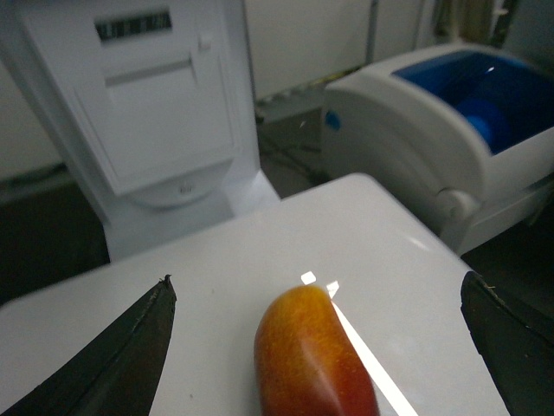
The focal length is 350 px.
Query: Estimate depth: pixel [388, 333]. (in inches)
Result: 10 in.
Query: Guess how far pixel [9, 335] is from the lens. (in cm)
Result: 25 cm.
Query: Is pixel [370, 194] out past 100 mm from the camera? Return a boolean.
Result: True
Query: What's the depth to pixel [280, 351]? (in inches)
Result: 7 in.
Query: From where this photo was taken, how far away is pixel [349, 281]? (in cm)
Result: 28 cm.
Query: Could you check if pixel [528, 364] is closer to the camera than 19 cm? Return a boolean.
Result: True
